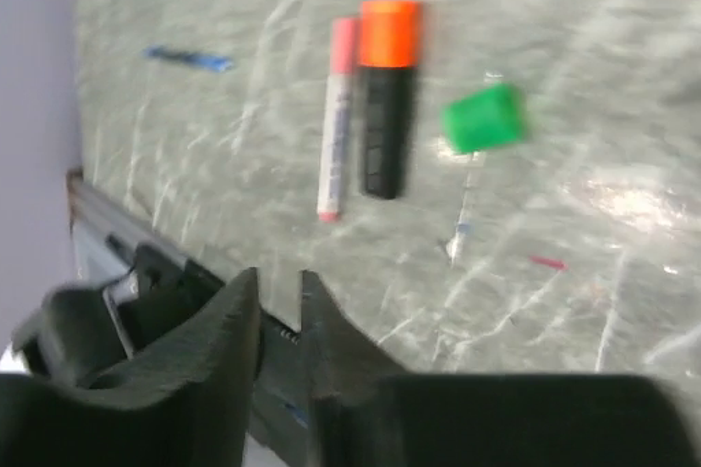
Starting your eye at the marker near 342,63 in the image and moving it to the green cap near 485,121, does your gaze move left or right? right
After turning the image a quarter turn counterclockwise, would the marker near 342,63 sit below or above the green cap near 485,121? below
